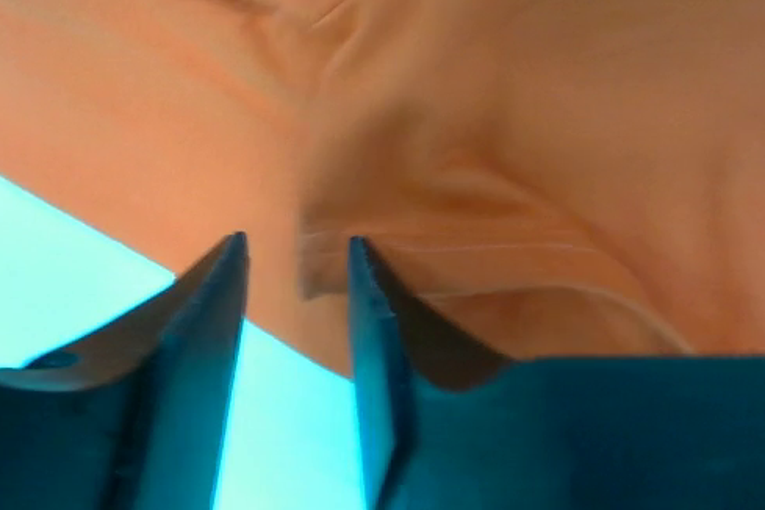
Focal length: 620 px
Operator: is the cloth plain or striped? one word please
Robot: plain
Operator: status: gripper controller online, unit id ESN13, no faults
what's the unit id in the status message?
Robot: the unit id is ESN13.
Operator: Depth of the shirt seen at (479, 32) from the viewer, in centimetres? No need to be exact. Digits only.
Robot: 15
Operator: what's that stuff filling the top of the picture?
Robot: it's a piece of orange-brown fabric, probably a garment.
Operator: Should the hand be moved left or right to match up with the shirt seen at (479, 32)?
Robot: right
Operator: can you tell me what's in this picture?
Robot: a robot gripper with two dark teal fingers is held over an orange-brown piece of clothing lying on a pale cyan surface.
